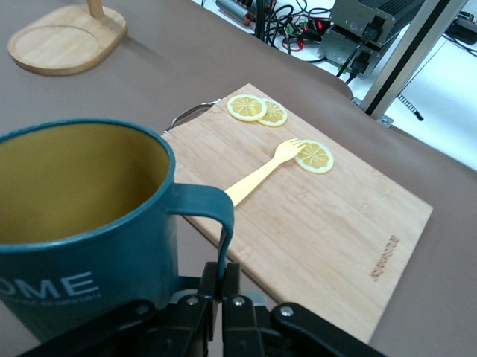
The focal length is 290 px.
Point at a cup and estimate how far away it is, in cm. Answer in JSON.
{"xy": [92, 198], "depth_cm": 14.7}
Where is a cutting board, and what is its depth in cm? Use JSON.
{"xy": [325, 241], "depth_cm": 32.8}
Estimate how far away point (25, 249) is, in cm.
7.7
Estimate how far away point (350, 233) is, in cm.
34.0
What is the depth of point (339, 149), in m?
0.419
